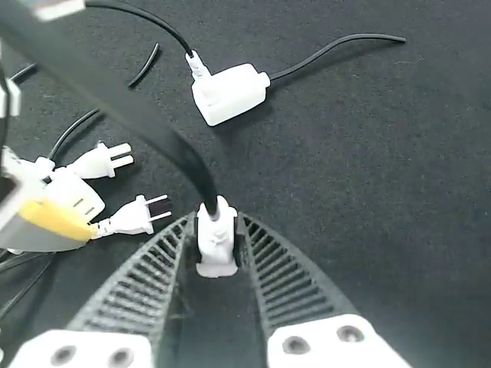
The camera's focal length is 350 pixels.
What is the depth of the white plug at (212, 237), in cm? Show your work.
True span: about 1.3 cm
Endpoints: (198, 237), (233, 237)
Span in the image = 233 - 198 = 35 px
Distance from the camera = focal length * true span / span in the image = 350 * 1.3 / 35 = 13.0 cm
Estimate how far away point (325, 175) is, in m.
0.229
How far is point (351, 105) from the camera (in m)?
0.253
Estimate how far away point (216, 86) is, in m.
0.236
